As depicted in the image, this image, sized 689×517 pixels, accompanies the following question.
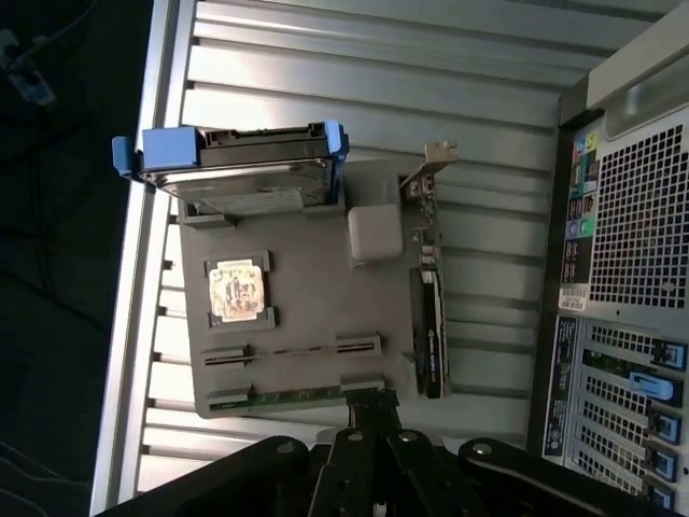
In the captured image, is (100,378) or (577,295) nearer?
(577,295)

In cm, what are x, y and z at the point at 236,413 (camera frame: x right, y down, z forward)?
(-9.2, 12.8, 36.2)

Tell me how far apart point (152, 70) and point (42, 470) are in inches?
50.08

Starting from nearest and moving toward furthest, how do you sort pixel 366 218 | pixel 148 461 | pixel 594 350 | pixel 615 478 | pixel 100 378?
1. pixel 366 218
2. pixel 615 478
3. pixel 594 350
4. pixel 148 461
5. pixel 100 378

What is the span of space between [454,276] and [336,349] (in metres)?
0.124

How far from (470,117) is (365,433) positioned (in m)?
0.340

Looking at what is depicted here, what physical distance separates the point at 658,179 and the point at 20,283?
4.295ft

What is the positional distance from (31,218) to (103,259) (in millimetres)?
229

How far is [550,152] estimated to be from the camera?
1.247ft

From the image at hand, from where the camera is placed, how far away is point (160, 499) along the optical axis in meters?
0.079

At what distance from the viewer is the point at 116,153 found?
20.4 centimetres

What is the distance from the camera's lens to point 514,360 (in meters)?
0.374

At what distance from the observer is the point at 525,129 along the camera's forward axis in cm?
38.1

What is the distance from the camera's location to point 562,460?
14.03 inches

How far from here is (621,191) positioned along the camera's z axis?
0.296m

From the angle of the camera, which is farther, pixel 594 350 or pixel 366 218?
pixel 594 350

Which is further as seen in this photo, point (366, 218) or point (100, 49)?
point (100, 49)

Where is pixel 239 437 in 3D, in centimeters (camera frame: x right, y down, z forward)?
(-8.9, 15.0, 36.3)

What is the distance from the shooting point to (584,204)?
0.340 meters

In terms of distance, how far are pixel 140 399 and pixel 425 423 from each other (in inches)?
9.74

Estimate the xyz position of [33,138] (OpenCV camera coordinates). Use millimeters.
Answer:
(-855, -347, 1158)

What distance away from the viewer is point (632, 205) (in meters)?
0.283

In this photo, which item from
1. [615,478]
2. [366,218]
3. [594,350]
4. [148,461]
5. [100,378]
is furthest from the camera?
[100,378]
